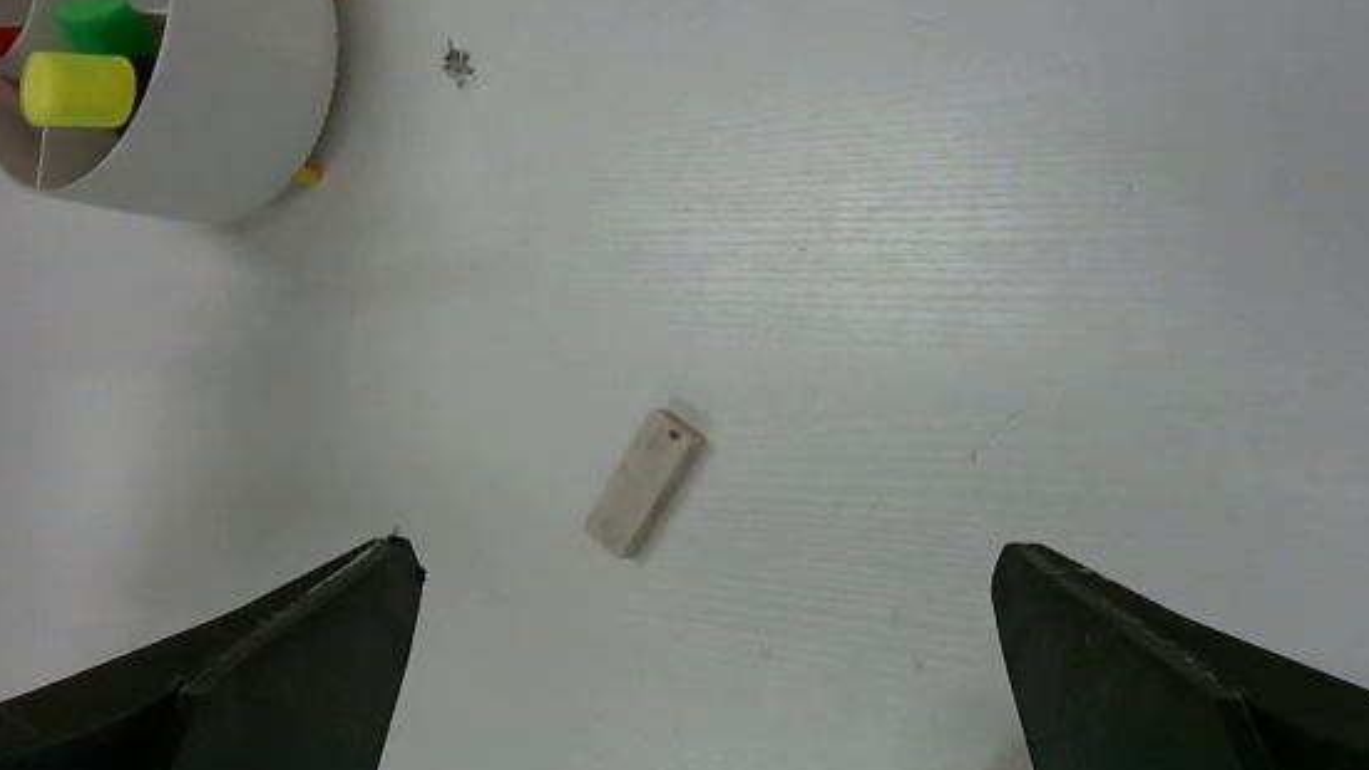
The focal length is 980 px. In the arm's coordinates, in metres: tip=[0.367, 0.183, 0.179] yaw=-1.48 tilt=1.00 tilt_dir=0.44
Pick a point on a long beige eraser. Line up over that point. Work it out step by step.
Long beige eraser: pixel (667, 448)
Going straight down, the gripper lands at: (976, 517)
Offset right in the image ≈ -0.104 m
Offset up in the image ≈ 0.024 m
Image right, in the arm's axes = (cos(yaw), sin(yaw)) = (cos(-1.48), sin(-1.48)) = (0.091, -0.996)
Image up, in the arm's axes = (-sin(yaw), cos(yaw)) = (0.996, 0.091)
Move = offset right · image right + offset up · image up = -0.104 · (0.091, -0.996) + 0.024 · (0.996, 0.091) = (0.014, 0.106) m
New position = tip + move = (0.367, 0.183) + (0.014, 0.106) = (0.381, 0.289) m
Distance to move = √(0.014² + 0.106²) = 0.107 m
Lined up before moving (within 0.02 m)? 0.107 ≥ 0.02, so no
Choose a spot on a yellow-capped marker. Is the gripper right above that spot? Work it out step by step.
Yellow-capped marker: pixel (65, 88)
Going straight down, the gripper lands at: (976, 517)
Offset right in the image ≈ -0.278 m
Offset up in the image ≈ 0.149 m
Image right, in the arm's axes = (cos(yaw), sin(yaw)) = (cos(-1.48), sin(-1.48)) = (0.091, -0.996)
Image up, in the arm's axes = (-sin(yaw), cos(yaw)) = (0.996, 0.091)
Move = offset right · image right + offset up · image up = -0.278 · (0.091, -0.996) + 0.149 · (0.996, 0.091) = (0.123, 0.290) m
New position = tip + move = (0.367, 0.183) + (0.123, 0.290) = (0.490, 0.473) m
Distance to move = √(0.123² + 0.290²) = 0.315 m
Lined up (within 0.02 m)? 0.315 ≥ 0.02, so no
